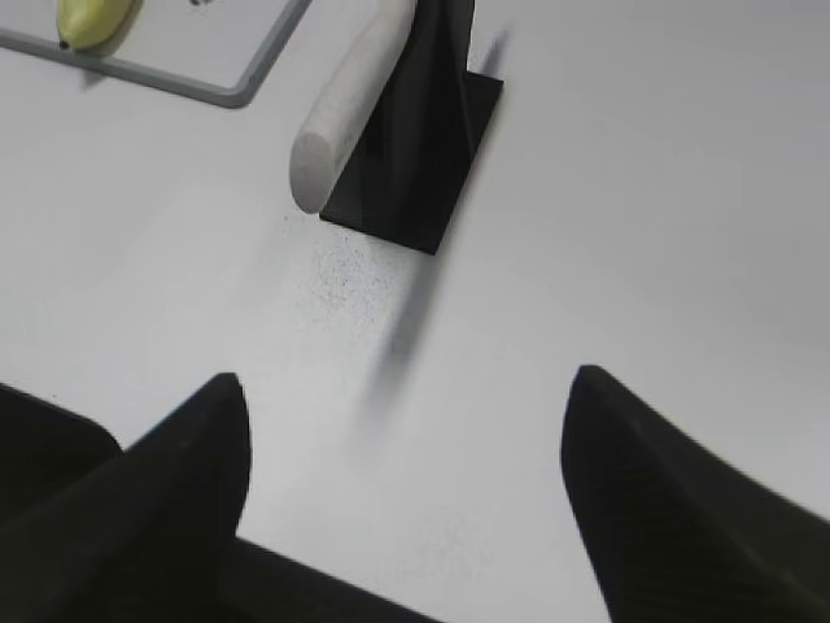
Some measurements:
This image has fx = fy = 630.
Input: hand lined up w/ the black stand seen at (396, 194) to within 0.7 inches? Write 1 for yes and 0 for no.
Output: 0
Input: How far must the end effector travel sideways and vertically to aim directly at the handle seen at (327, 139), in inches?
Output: Left: 1.1 inches, up: 1.0 inches
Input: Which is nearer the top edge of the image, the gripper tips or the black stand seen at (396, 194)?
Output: The black stand seen at (396, 194)
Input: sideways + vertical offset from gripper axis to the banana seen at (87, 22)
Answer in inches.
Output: Left: 8.4 inches, up: 2.2 inches
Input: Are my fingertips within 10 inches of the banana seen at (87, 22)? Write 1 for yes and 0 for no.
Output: 0
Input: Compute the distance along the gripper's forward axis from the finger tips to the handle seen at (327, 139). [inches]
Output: 5.7 inches
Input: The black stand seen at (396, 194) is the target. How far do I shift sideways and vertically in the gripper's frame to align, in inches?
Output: Left: 0.2 inches, down: 1.2 inches
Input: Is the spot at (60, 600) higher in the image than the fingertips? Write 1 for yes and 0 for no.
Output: 0
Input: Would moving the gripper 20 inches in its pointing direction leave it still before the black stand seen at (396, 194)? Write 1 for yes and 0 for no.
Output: 0
